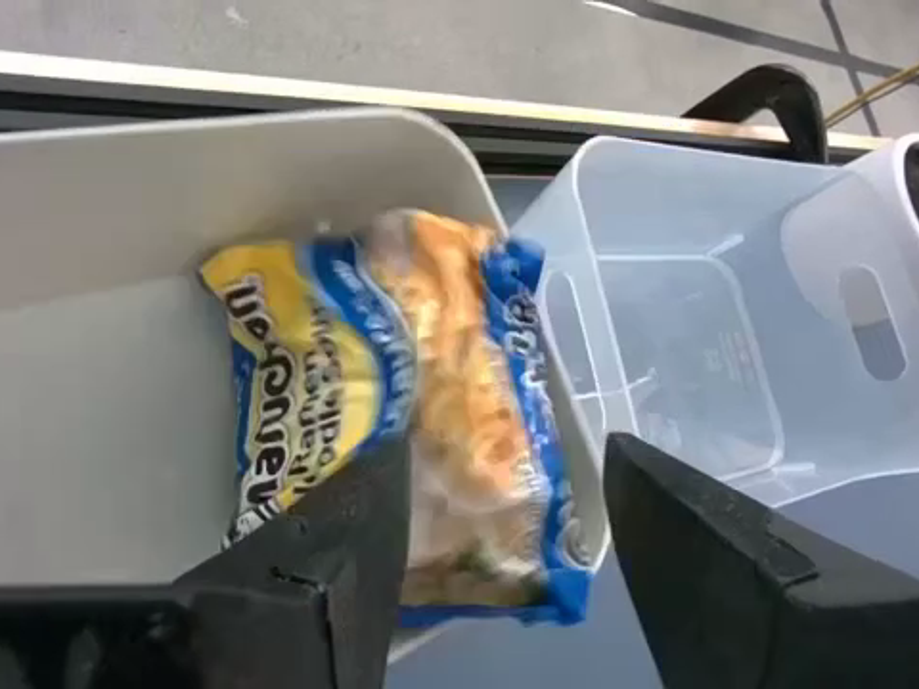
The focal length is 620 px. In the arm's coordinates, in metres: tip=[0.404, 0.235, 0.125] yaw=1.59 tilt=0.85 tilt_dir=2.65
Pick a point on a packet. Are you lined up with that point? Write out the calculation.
Packet: pixel (401, 414)
Spot straight below the gripper: (311, 518)
Gap right in the picture ≈ 0.001 m
Gap up in the picture ≈ 0.020 m
Picture right, in the arm's axes = (cos(yaw), sin(yaw)) = (cos(1.59), sin(1.59)) = (-0.019, 1.000)
Picture up, in the arm's axes = (-sin(yaw), cos(yaw)) = (-1.000, -0.019)
Move = gap right × picture right + gap up × picture up = 0.001 × (-0.019, 1.000) + 0.020 × (-1.000, -0.019) = (-0.020, 0.001) m
Goal = tip + move = (0.404, 0.235) + (-0.020, 0.001) = (0.384, 0.236) m
Distance to move = √((-0.020)² + 0.001²) = 0.02002 m
Lined up (within 0.02 m)? 0.02002 ≥ 0.02, so no
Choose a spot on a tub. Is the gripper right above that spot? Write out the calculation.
Tub: pixel (64, 249)
Spot straight below the gripper: (311, 518)
Gap right in the picture ≈ -0.083 m
Gap up in the picture ≈ 0.064 m
Picture right, in the arm's axes = (cos(yaw), sin(yaw)) = (cos(1.59), sin(1.59)) = (-0.019, 1.000)
Picture up, in the arm's axes = (-sin(yaw), cos(yaw)) = (-1.000, -0.019)
Move = gap right × picture right + gap up × picture up = -0.083 × (-0.019, 1.000) + 0.064 × (-1.000, -0.019) = (-0.062, -0.084) m
Goal = tip + move = (0.404, 0.235) + (-0.062, -0.084) = (0.342, 0.151) m
Distance to move = √((-0.062)² + (-0.084)²) = 0.104 m
Lined up (within 0.02 m)? 0.104 ≥ 0.02, so no
